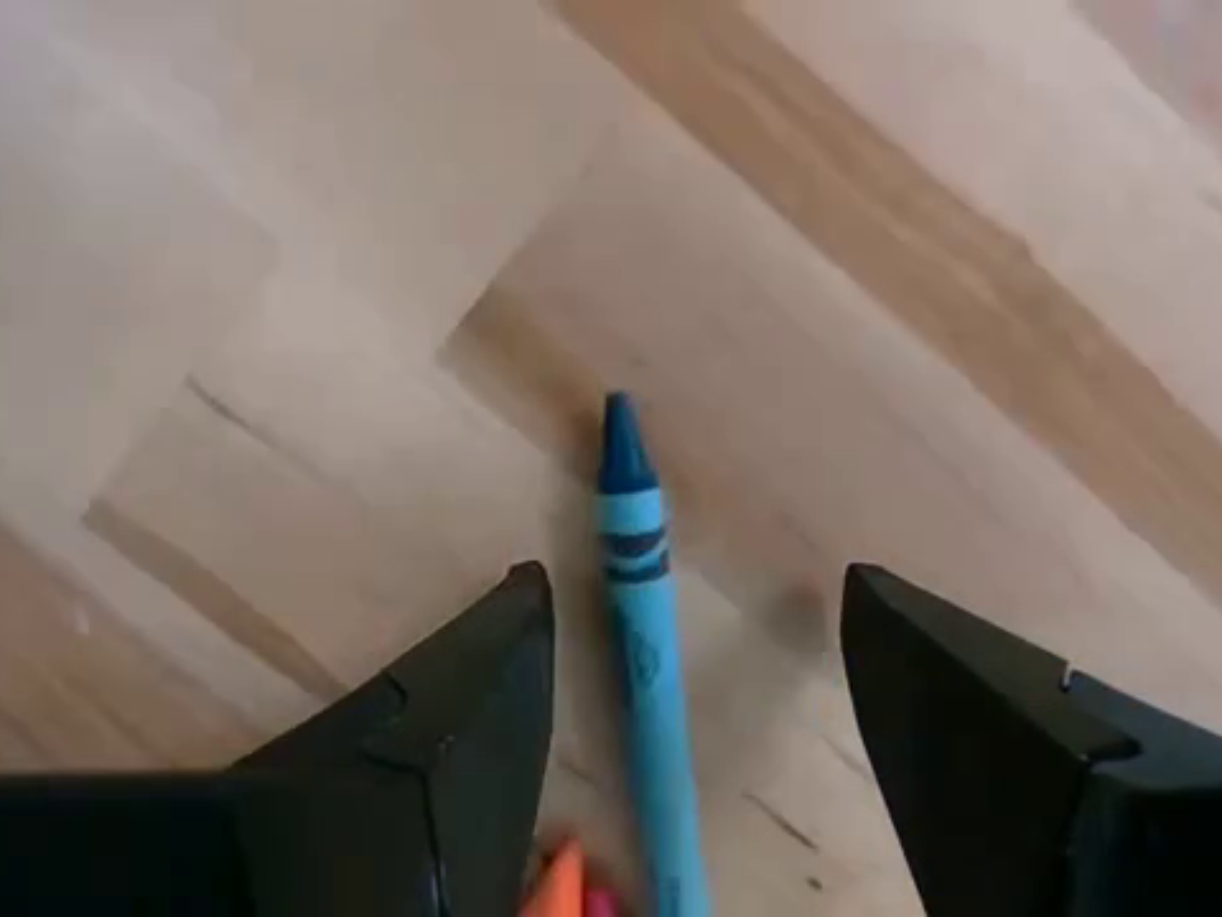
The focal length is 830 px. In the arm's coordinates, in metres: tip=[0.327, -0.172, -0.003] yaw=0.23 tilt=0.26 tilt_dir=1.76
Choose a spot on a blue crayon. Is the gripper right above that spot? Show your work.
Blue crayon: at (640, 612)
Spot straight below the gripper: (710, 588)
Gap right in the image ≈ -0.010 m
Gap up in the image ≈ -0.002 m
Image right, in the arm's axes = (cos(yaw), sin(yaw)) = (cos(0.23), sin(0.23)) = (0.974, 0.228)
Image up, in the arm's axes = (-sin(yaw), cos(yaw)) = (-0.228, 0.974)
Move = gap right × image right + gap up × image up = -0.010 × (0.974, 0.228) + (-0.002) × (-0.228, 0.974) = (-0.009, -0.004) m
New position = tip + move = (0.327, -0.172) + (-0.009, -0.004) = (0.318, -0.176) m
Distance to move = √((-0.009)² + (-0.004)²) = 0.010 m
Lined up (within 0.02 m)? 0.010 < 0.02, so yes
